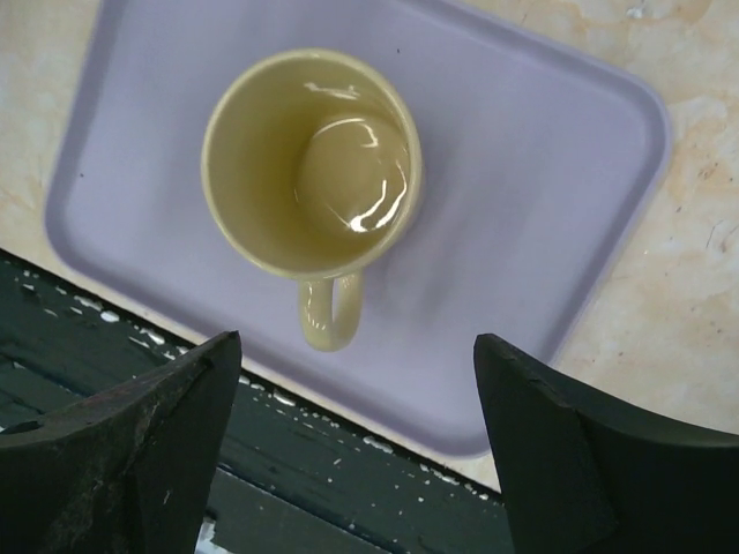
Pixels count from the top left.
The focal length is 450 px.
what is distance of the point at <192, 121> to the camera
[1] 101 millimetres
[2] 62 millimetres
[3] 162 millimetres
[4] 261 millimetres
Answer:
4
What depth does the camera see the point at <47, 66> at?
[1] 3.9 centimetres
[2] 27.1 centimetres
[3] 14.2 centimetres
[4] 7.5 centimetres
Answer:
2
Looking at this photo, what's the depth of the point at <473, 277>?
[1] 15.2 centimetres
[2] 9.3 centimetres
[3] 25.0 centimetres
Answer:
3
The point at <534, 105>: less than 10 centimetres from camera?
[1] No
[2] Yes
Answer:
1
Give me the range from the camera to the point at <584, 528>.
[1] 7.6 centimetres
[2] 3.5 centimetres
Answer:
1
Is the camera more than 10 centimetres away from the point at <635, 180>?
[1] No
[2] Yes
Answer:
2
